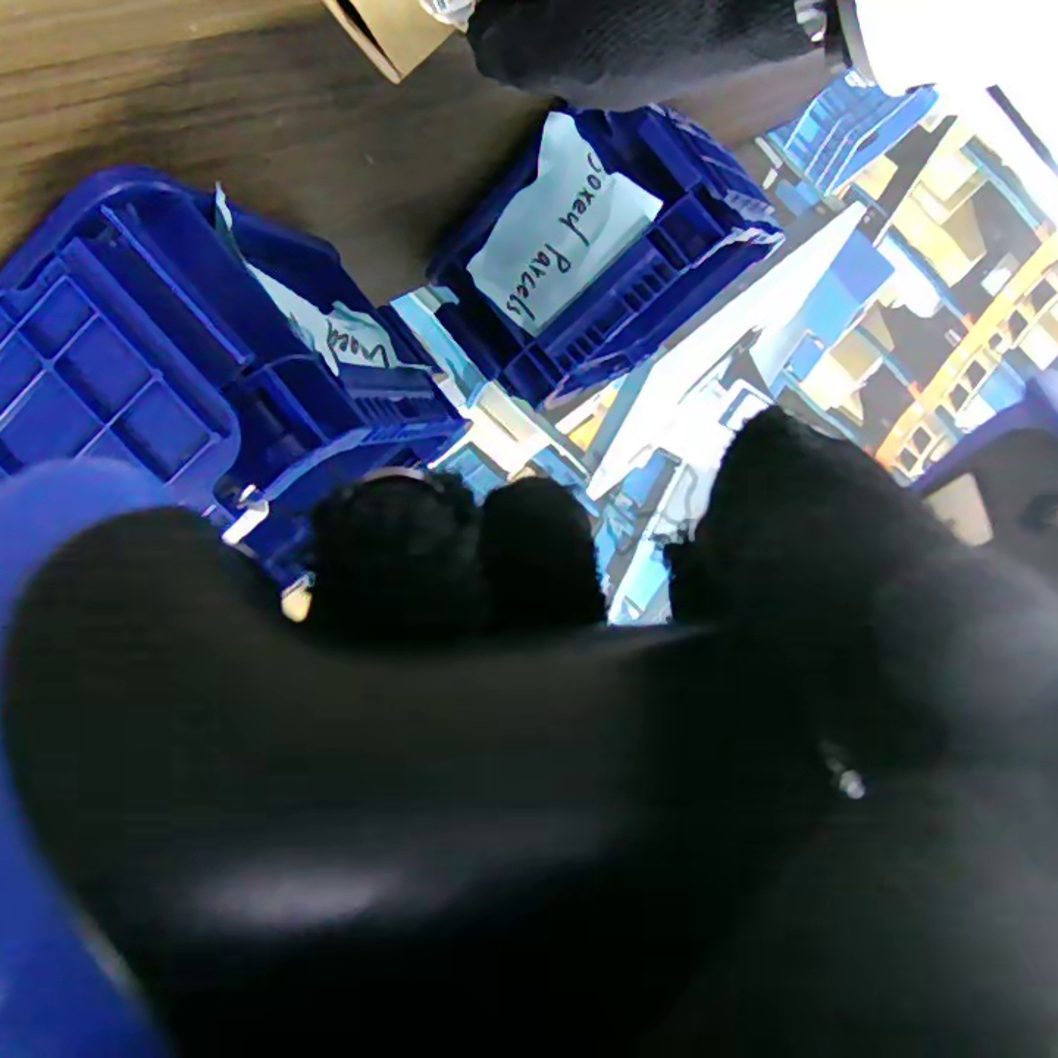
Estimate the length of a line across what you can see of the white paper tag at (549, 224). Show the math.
Real size ≈ 12.1 cm
Edge pixels: (485, 292), (603, 167)
Size in the image = √((603 - 485)² + (292 - 167)²) = 172 px
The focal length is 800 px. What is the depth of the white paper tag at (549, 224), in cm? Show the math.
Depth = focal length · real size / size in the image = 800 · 12.1 / 172 = 56.3 cm
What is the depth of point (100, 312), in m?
0.27
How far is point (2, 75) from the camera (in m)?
0.25
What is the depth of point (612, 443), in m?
0.78
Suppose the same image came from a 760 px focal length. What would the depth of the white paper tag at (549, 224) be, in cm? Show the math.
Depth = focal length · real size / size in the image = 760 · 12.1 / 172 = 53.5 cm
